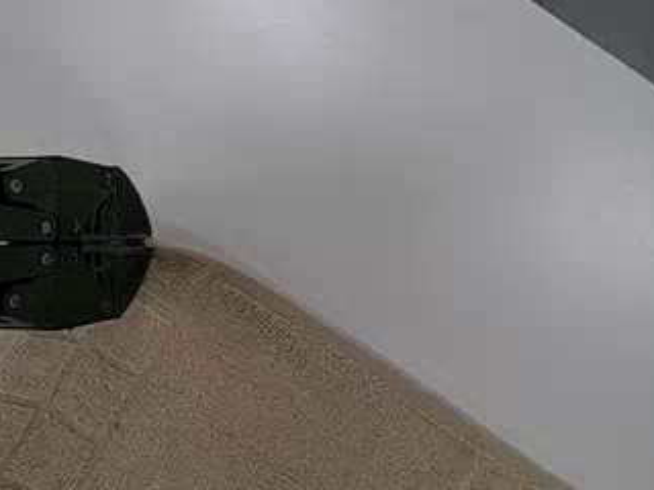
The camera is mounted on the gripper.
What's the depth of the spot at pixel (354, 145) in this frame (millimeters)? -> Around 219 millimeters
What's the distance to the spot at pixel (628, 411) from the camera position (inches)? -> Around 9.0 inches
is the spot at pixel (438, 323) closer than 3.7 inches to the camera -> No
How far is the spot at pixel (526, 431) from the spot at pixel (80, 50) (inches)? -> Around 11.0 inches
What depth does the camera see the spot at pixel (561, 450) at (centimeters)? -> Around 21.8 centimeters
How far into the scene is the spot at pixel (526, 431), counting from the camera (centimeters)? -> Around 21.6 centimeters
